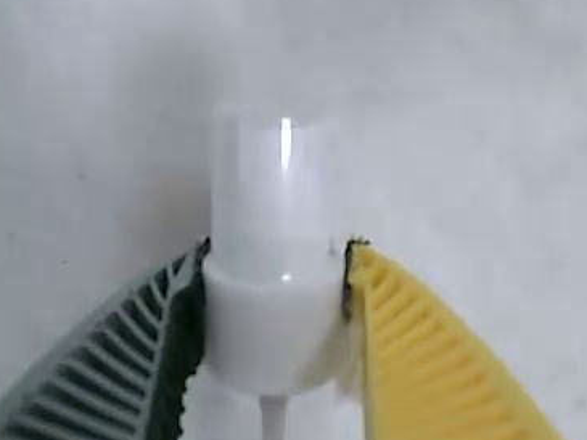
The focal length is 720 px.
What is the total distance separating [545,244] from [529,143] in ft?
0.063

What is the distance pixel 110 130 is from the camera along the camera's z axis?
5.74 inches

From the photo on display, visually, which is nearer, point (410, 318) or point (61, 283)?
point (410, 318)

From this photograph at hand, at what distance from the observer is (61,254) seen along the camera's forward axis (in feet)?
0.497

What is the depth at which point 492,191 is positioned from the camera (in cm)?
13.7

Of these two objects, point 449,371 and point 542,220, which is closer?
point 449,371

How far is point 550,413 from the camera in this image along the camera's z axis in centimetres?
14.2

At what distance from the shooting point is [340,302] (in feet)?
0.405

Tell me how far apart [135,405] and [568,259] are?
8.4 centimetres

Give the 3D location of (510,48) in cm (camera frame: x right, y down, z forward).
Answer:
(4.0, -3.2, 13.2)

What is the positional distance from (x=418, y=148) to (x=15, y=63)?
0.083m

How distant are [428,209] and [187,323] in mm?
51

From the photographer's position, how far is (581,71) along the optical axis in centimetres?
13.1

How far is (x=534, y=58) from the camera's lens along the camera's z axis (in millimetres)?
132

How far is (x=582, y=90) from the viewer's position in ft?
0.431

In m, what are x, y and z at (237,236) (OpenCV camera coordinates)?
(-0.009, 0.003, 0.120)

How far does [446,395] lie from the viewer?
0.317ft

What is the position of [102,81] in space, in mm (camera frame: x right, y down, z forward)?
(-39, -28, 144)

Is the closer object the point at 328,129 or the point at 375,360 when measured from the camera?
the point at 375,360

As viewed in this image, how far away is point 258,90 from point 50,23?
45 mm
